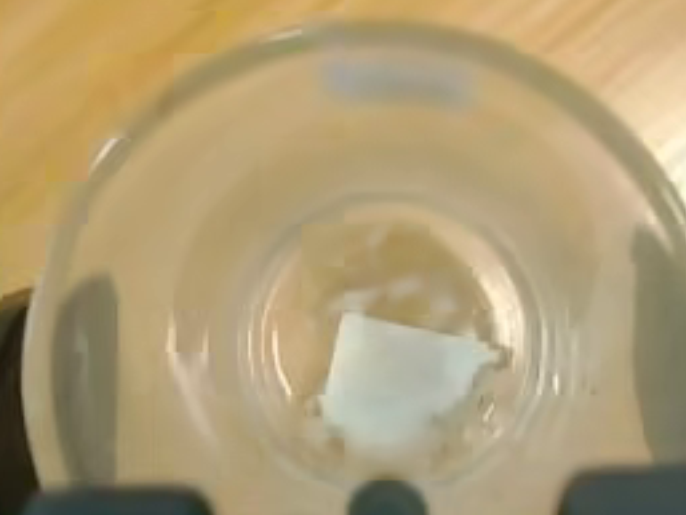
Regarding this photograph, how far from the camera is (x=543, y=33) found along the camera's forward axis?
172 mm

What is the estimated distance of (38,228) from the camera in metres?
0.177

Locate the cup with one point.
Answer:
(375, 281)

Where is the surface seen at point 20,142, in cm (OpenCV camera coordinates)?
(-7.1, -2.5, 17.8)

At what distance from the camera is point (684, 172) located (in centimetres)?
17.0

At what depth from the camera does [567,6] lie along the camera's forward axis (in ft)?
0.563

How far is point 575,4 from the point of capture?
172 mm

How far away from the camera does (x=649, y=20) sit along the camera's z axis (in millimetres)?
170

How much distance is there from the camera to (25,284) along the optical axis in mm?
177

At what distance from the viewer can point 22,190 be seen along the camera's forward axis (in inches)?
6.99
